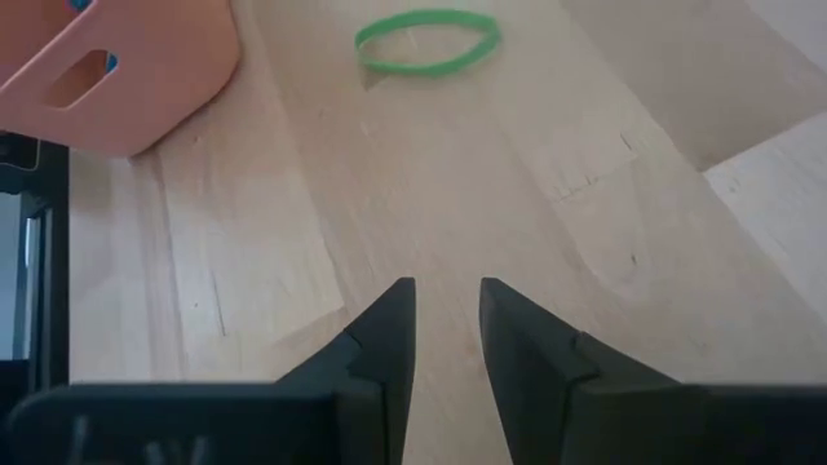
(1) relative position of the orange bin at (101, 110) wrt fingertips in gripper coords
Answer in a sentence.
Solution: Getting the fingertips onto the orange bin requires moving 17.9 centimeters left, 3.8 centimeters up and 13.8 centimeters forward.
